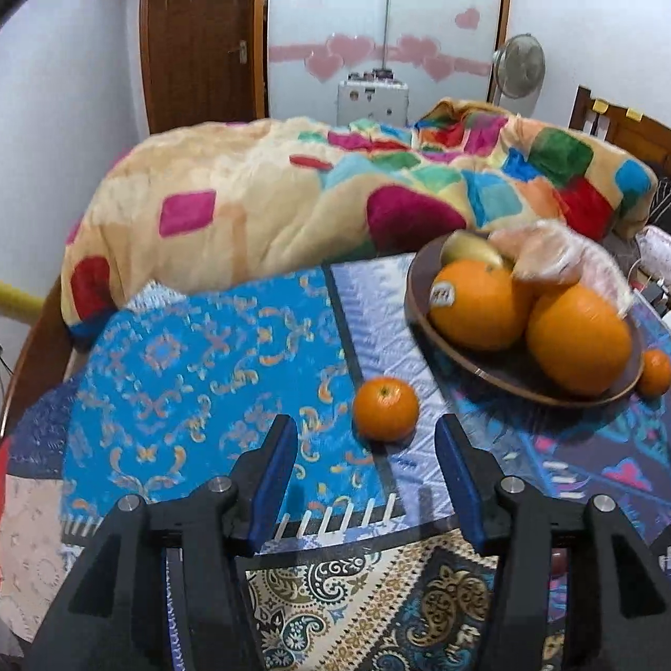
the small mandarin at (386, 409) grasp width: 3cm.
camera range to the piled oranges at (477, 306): 16cm.
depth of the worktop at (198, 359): 19cm.
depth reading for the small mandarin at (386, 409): 15cm.
